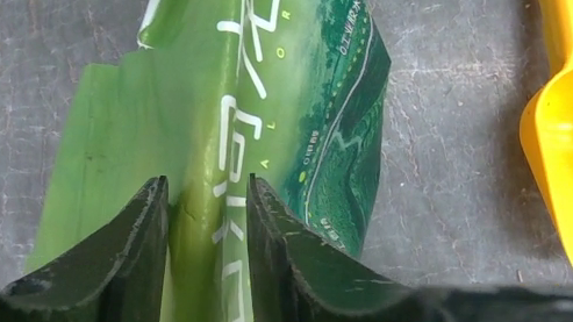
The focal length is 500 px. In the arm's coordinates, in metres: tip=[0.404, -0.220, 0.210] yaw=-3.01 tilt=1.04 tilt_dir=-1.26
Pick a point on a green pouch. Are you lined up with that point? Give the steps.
Green pouch: at (228, 38)
Spot straight below the gripper: (207, 189)
Error right in the image ≈ 0.008 m
Error up in the image ≈ 0.044 m
Image right, in the arm's axes = (cos(yaw), sin(yaw)) = (cos(-3.01), sin(-3.01)) = (-0.991, -0.131)
Image up, in the arm's axes = (-sin(yaw), cos(yaw)) = (0.131, -0.991)
Move = error right · image right + error up · image up = 0.008 · (-0.991, -0.131) + 0.044 · (0.131, -0.991) = (-0.002, -0.045) m
Goal = tip + move = (0.404, -0.220) + (-0.002, -0.045) = (0.402, -0.265) m
Distance to move = √((-0.002)² + (-0.045)²) = 0.045 m
Lined up (within 0.02 m)? 0.045 ≥ 0.02, so no
